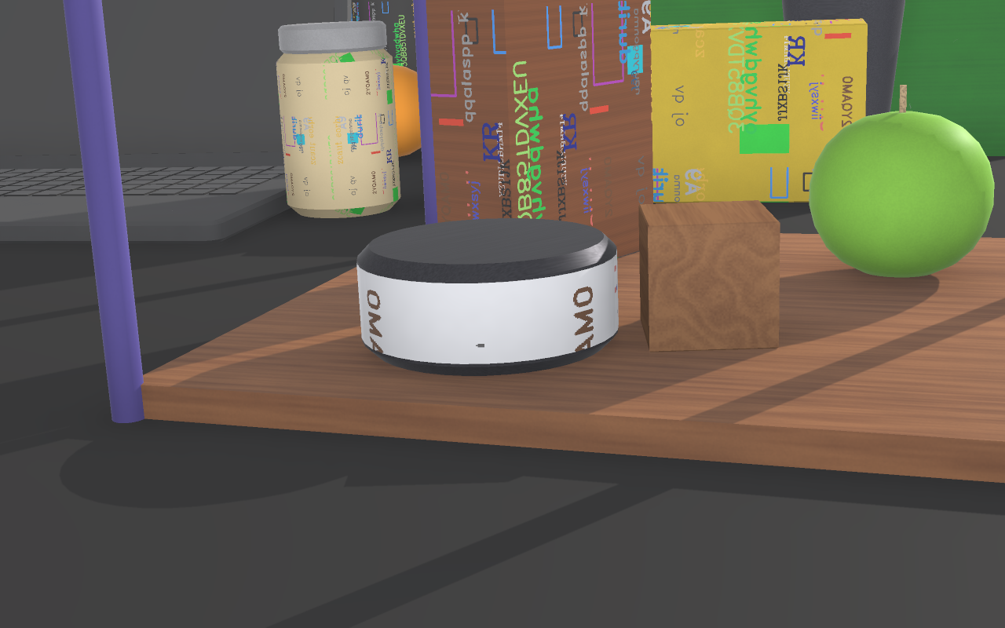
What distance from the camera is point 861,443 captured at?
1.155ft

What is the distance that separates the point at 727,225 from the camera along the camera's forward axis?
0.421 meters

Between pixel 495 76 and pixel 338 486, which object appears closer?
pixel 338 486

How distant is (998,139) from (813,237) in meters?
0.356

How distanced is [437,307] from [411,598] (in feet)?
0.430

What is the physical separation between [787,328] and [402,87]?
57.4 cm

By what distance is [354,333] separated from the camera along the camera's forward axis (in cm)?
47.1

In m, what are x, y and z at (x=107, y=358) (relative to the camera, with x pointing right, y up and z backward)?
(-0.121, -0.014, -0.416)

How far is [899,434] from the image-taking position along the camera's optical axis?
0.348 m

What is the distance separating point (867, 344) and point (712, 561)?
0.496 ft

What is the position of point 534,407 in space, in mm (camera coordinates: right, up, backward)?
(9, -26, -382)

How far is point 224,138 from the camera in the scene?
91.5cm

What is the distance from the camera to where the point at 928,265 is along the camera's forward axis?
0.500 m

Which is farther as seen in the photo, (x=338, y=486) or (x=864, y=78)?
(x=864, y=78)

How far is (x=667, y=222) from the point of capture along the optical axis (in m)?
0.426

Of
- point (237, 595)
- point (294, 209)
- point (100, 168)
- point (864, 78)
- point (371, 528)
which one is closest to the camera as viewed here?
point (237, 595)

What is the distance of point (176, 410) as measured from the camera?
418mm
